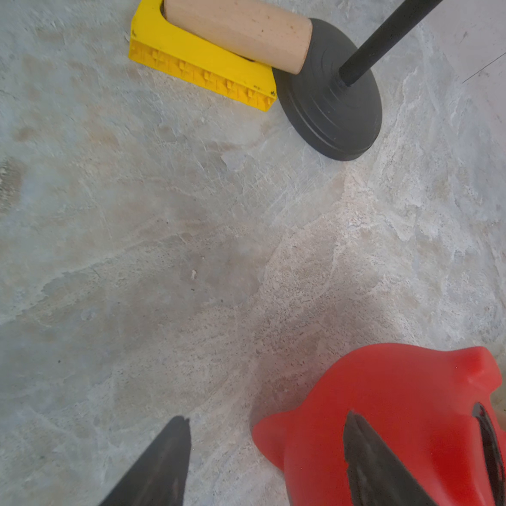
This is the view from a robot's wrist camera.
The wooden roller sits 20.4 centimeters from the gripper's fingertips.
